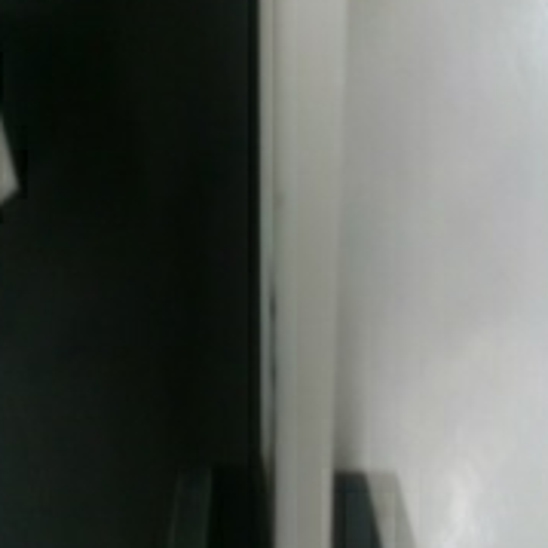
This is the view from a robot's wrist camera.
Can you tell how far the spot at pixel column 114, row 378 is from the camera?

12.4 cm.

What is the depth value of the spot at pixel column 172, row 396?

12.5 cm.

What distance separates the spot at pixel column 151, row 32 from the camera?

11.9 cm.

Now find how far the spot at pixel column 172, row 396 is from the spot at pixel column 185, row 335.

1.0 cm.

